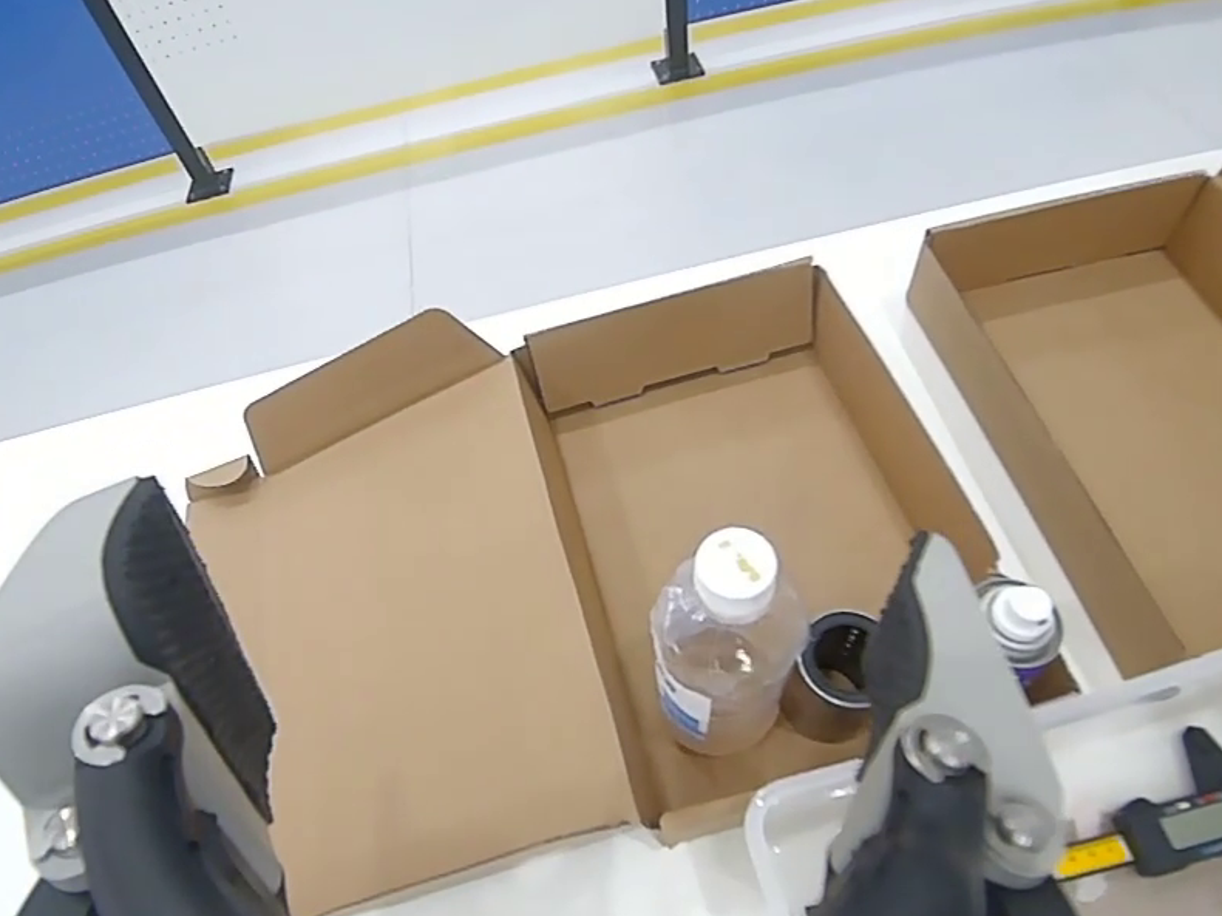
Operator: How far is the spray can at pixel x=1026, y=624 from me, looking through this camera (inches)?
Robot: 12.4 inches
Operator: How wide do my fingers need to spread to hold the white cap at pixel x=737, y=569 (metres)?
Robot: 0.031 metres
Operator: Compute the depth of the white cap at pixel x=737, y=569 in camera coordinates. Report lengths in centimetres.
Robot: 27.1 centimetres
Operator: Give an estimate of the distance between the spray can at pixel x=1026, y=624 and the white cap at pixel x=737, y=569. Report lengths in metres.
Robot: 0.146 metres
